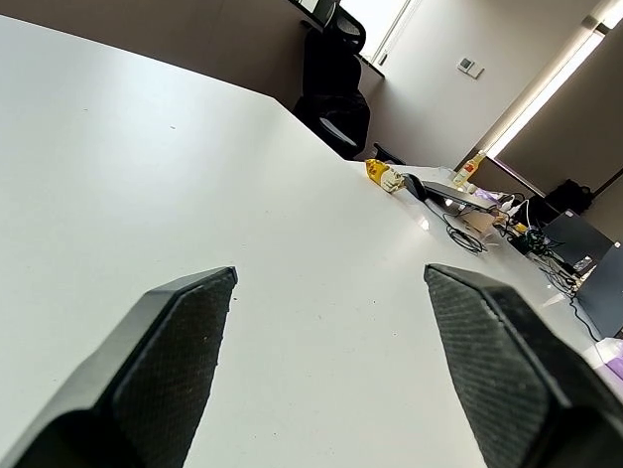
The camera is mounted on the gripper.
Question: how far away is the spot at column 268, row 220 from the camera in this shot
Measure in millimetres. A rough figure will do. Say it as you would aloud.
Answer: Three hundred twenty millimetres

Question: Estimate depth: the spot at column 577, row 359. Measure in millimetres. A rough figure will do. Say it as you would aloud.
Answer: Fifty-one millimetres

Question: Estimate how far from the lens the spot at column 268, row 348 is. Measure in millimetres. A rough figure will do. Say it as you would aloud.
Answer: One hundred ninety-seven millimetres

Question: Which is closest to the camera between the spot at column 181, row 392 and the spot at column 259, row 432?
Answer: The spot at column 181, row 392

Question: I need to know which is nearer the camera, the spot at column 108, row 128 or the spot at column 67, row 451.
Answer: The spot at column 67, row 451

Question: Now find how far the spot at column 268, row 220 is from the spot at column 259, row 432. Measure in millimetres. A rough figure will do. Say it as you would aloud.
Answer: Two hundred five millimetres

